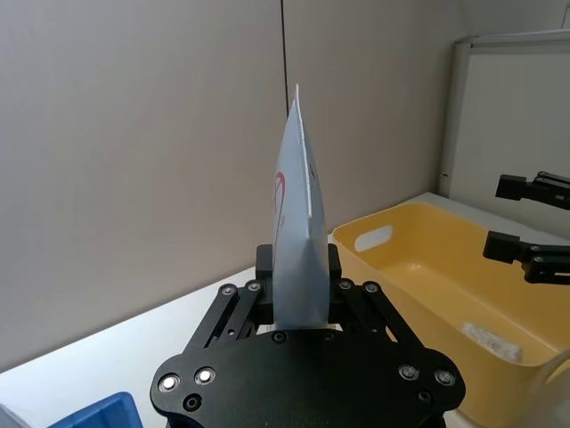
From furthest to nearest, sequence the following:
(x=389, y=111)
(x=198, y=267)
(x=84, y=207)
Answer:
(x=389, y=111) > (x=198, y=267) > (x=84, y=207)

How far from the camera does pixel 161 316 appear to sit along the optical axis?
55.7 cm

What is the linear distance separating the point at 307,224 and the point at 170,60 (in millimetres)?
417

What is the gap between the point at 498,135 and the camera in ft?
2.539

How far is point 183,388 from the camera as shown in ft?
0.345

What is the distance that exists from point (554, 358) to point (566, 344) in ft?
0.597

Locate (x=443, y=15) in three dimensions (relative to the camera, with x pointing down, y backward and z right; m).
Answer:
(-0.423, -0.736, 0.338)

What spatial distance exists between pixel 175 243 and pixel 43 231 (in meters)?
0.181

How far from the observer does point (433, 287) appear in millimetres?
596

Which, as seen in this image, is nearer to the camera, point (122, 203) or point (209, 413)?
point (209, 413)

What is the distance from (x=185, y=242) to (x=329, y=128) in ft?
1.123

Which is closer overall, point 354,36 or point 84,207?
point 84,207

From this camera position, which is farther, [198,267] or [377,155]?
[377,155]

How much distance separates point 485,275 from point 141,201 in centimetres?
52.7

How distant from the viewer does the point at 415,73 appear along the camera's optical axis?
29.77 inches

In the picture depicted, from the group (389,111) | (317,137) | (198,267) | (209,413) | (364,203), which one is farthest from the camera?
(364,203)

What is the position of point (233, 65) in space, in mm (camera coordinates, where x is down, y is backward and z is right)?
(-217, -507, -73)

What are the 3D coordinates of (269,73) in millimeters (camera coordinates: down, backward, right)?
(-222, -550, -23)

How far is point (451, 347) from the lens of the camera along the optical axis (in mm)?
365

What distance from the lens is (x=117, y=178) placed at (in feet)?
1.516

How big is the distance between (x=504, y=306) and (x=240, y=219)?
0.440 metres

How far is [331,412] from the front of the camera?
97 mm

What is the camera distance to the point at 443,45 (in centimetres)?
77.9
